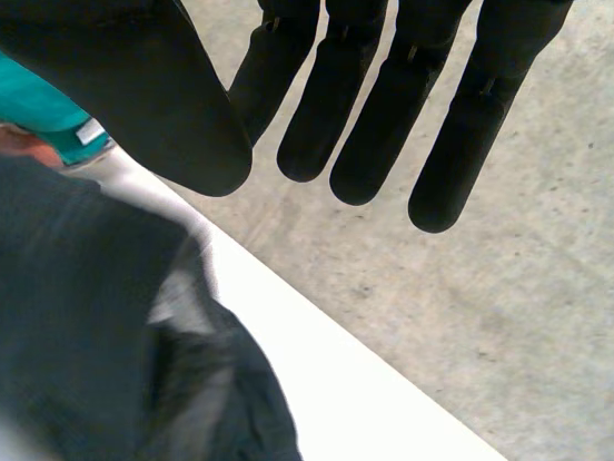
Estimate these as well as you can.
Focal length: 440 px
Q: Who's farther from the camera here, the spot at (554,264) or the spot at (2,75)? Answer in a sentence.
A: The spot at (554,264) is farther.
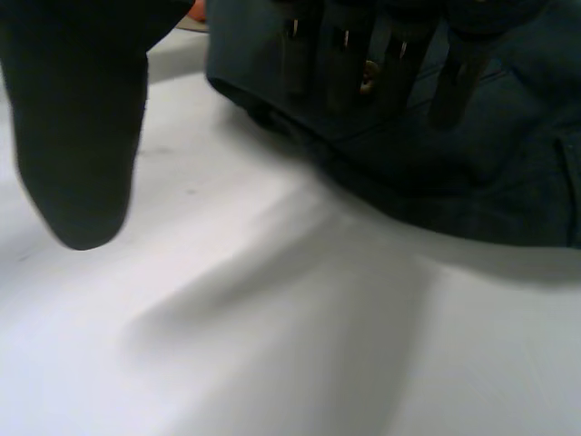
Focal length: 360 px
Q: Who's farther from the camera here, the spot at (200,321) or the spot at (146,414)? Answer in a sentence.
A: The spot at (200,321) is farther.
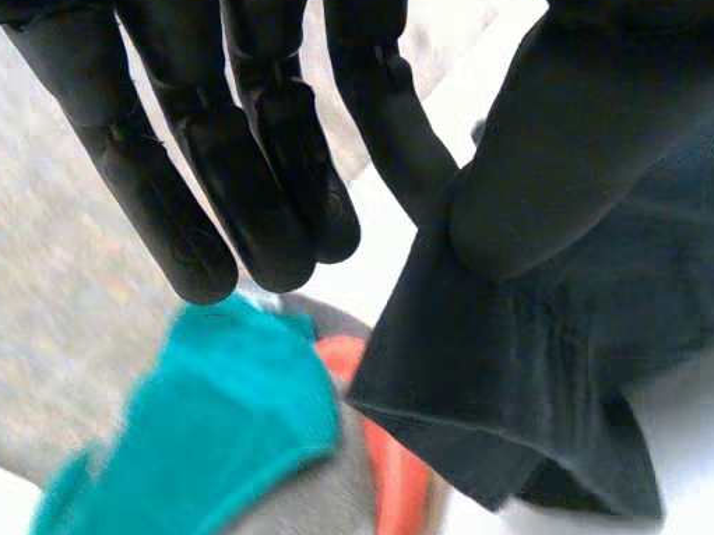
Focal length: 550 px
Q: Who's farther from the camera here, the spot at (150,344) or the spot at (46,123)? Answer in a sentence.
A: The spot at (150,344) is farther.
